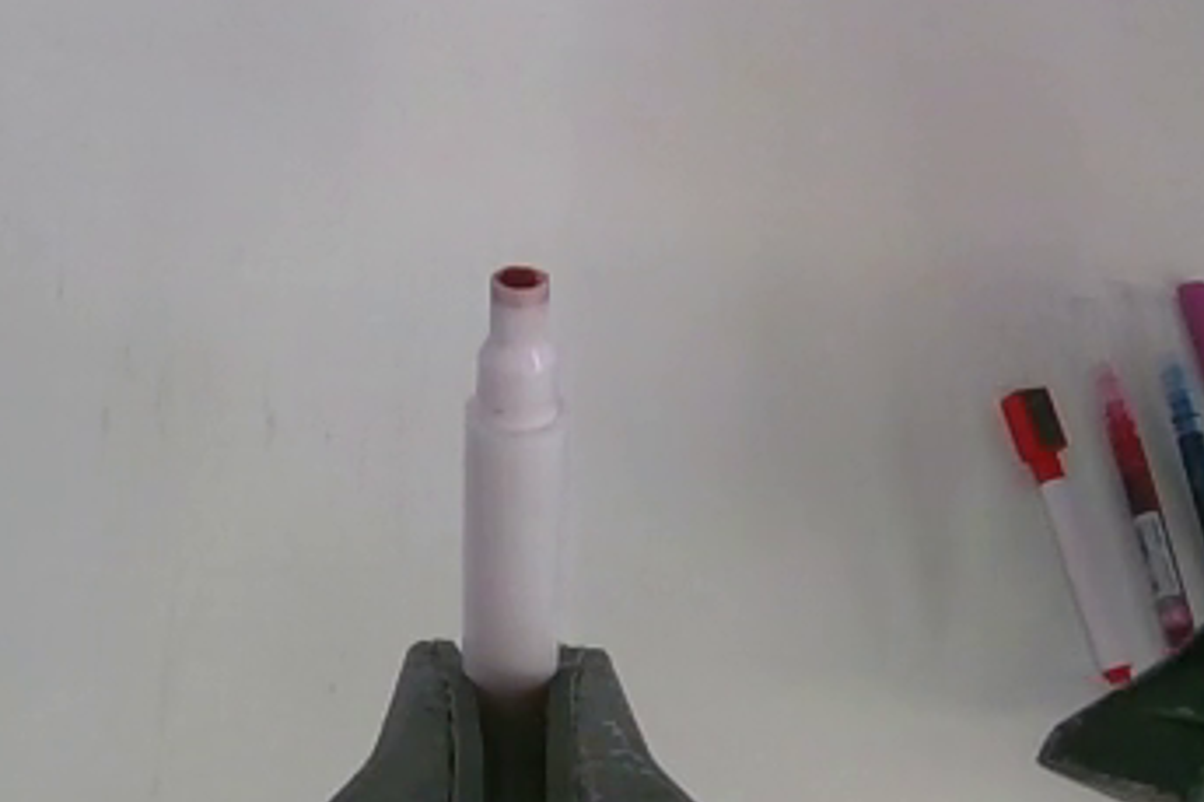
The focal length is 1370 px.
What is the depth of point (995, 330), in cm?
48.9
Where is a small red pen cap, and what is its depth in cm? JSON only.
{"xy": [1030, 418], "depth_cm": 46.7}
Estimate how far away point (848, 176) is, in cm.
49.9
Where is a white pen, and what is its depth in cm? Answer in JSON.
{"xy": [516, 418], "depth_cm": 10.8}
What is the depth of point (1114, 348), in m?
0.497
